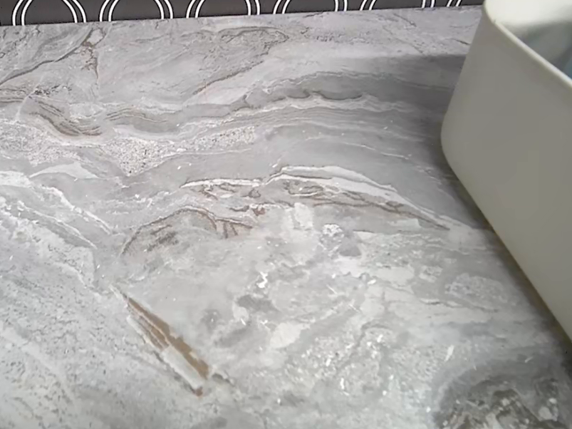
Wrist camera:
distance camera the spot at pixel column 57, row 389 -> 16.7 cm.
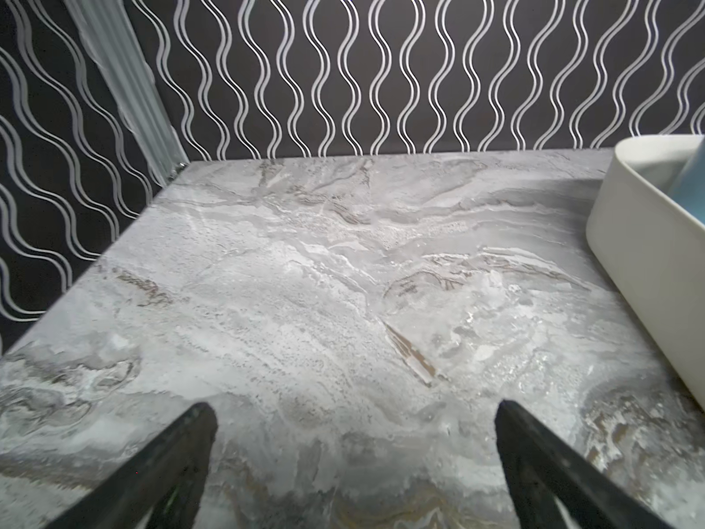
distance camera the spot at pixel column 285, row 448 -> 16.8 cm.
